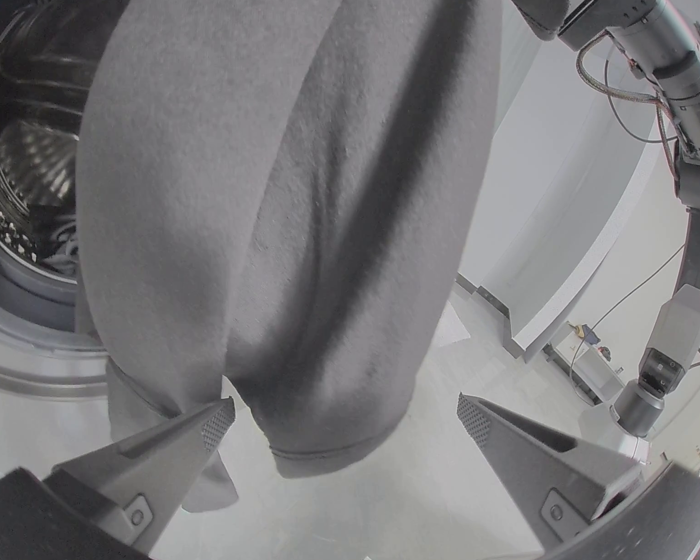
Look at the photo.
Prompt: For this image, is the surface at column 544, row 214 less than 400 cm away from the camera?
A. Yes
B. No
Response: A.

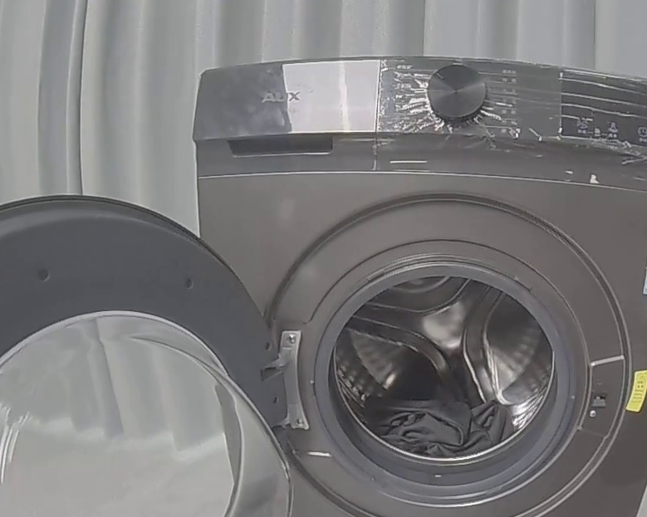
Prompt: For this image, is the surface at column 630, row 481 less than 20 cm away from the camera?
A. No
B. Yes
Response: A.

